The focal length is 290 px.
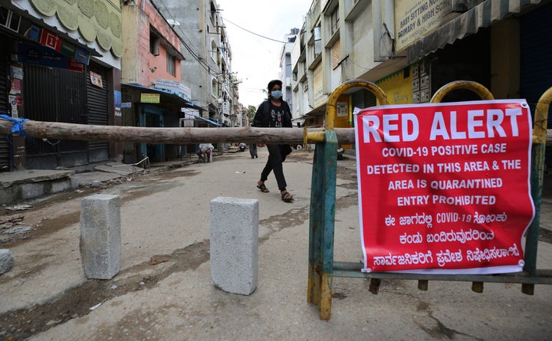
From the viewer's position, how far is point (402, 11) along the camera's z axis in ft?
27.2

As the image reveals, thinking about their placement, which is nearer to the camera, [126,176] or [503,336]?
[503,336]

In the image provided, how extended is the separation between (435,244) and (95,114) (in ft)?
33.8

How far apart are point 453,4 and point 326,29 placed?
1154cm

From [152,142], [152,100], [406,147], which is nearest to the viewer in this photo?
[406,147]

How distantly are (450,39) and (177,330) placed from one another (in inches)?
230

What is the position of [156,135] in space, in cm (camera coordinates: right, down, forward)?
(-83, -24, 203)

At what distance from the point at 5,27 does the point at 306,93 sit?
22.2 meters

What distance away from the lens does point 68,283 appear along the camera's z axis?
2.24 metres

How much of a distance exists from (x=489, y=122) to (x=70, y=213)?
206 inches

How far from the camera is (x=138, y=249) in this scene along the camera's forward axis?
2.91 meters

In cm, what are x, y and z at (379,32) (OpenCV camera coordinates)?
(318, -422, 897)

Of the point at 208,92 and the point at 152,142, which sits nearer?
the point at 152,142

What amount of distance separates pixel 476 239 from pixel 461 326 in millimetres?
536

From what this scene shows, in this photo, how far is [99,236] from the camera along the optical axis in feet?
7.35

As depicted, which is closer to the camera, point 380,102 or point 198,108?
point 380,102

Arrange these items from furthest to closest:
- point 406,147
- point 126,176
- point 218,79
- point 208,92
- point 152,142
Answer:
point 218,79 > point 208,92 > point 126,176 > point 152,142 > point 406,147

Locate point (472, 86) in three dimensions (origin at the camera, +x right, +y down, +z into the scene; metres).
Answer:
(1.14, -0.49, 1.70)

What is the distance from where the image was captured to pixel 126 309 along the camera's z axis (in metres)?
1.88

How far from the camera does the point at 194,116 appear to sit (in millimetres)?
18156

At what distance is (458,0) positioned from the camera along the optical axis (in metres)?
5.68

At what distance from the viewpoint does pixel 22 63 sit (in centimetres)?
632

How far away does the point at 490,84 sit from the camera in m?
6.51
